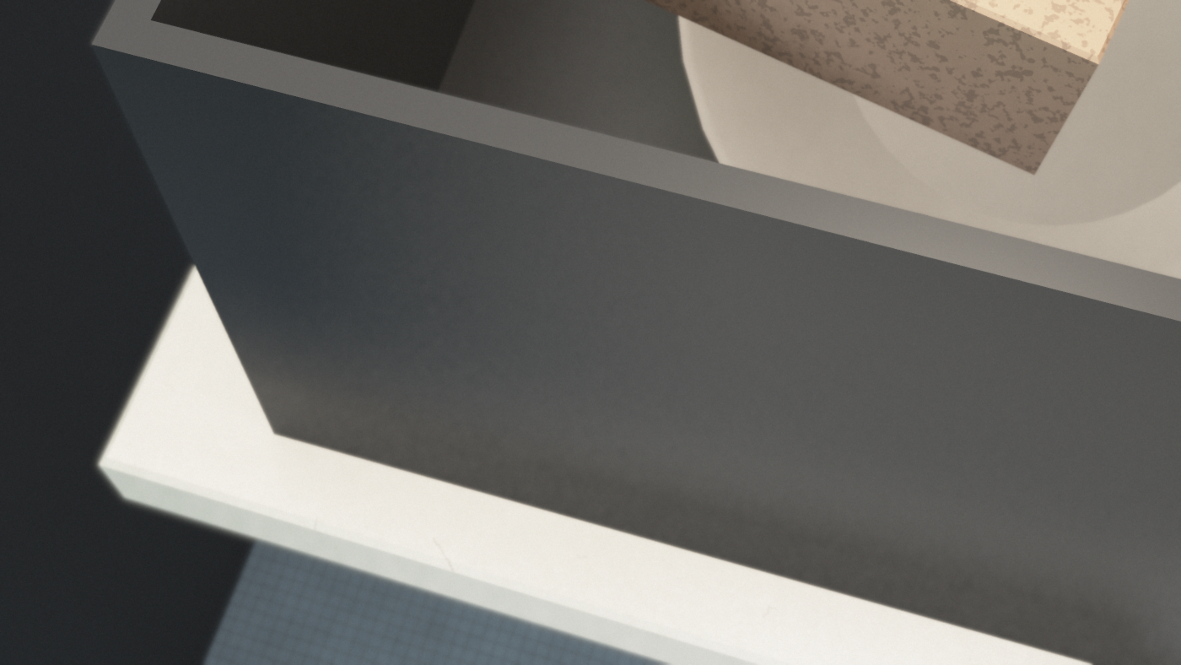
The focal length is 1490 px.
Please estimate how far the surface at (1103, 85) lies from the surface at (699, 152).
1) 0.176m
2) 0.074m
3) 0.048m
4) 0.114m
4) 0.114m
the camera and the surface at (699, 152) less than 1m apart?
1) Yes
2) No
1) Yes
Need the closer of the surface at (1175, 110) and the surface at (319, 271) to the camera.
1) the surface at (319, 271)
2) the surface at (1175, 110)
1) the surface at (319, 271)
